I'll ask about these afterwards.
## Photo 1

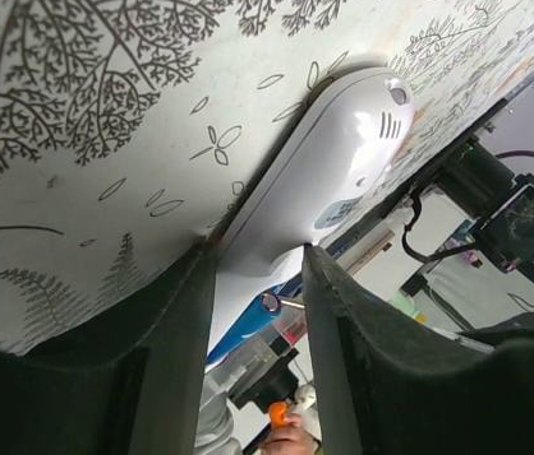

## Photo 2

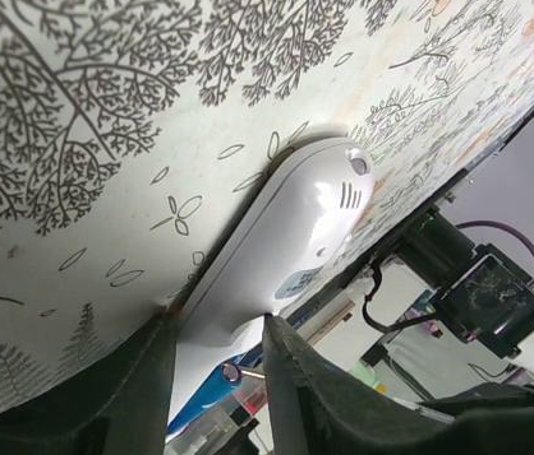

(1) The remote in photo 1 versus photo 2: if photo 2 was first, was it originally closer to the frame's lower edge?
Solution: yes
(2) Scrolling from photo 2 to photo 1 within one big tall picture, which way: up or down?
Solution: down
